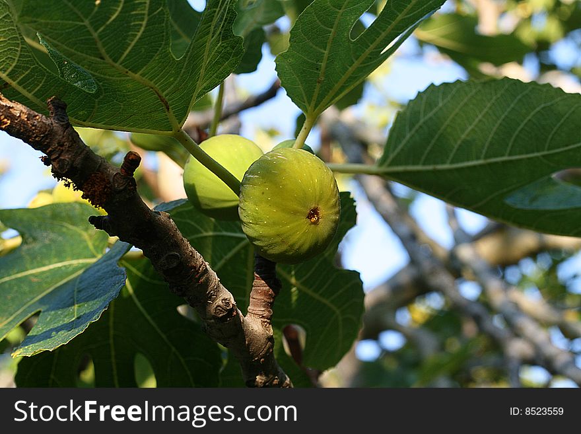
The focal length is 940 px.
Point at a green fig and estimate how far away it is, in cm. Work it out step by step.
Position in the image: (288, 205)
Edge pixels: (286, 148), (292, 262)
Apparent size = sqrt((292 - 286)^2 + (262 - 148)^2) = 114 px
Actual size: about 4.7 cm
Depth = focal length * actual size / apparent size = 940 * 4.7 / 114 = 38.8 cm
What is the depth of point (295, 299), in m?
0.52
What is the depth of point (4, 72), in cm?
37.1
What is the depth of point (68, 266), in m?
0.49
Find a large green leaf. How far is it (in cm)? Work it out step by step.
Position in the image: (131, 339)
Edge pixels: (18, 368), (198, 329)
Apparent size = sqrt((198 - 18)^2 + (368 - 329)^2) = 184 px
Actual size: about 10.0 cm
Depth = focal length * actual size / apparent size = 940 * 10.0 / 184 = 51.1 cm
